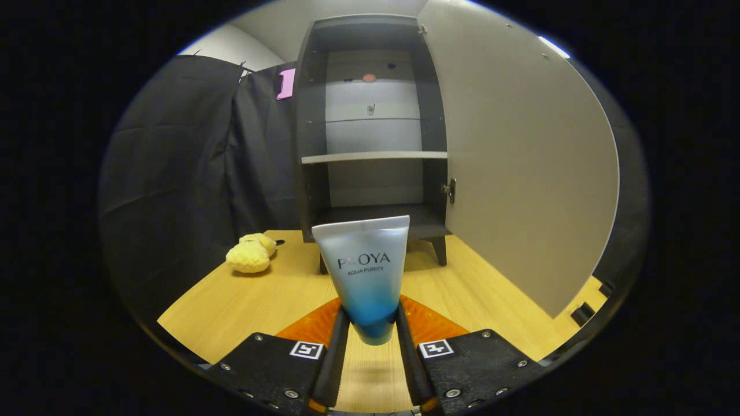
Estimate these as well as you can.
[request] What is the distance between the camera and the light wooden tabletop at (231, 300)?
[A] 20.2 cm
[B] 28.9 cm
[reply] B
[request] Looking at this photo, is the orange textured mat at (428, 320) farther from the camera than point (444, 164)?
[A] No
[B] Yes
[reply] A
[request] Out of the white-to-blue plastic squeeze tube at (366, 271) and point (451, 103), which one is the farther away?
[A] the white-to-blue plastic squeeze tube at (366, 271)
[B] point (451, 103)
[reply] B
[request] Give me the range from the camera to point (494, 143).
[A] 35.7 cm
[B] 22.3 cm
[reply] B
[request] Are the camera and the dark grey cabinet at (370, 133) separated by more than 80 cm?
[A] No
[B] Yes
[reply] A
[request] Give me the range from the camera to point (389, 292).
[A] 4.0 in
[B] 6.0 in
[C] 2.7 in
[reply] A
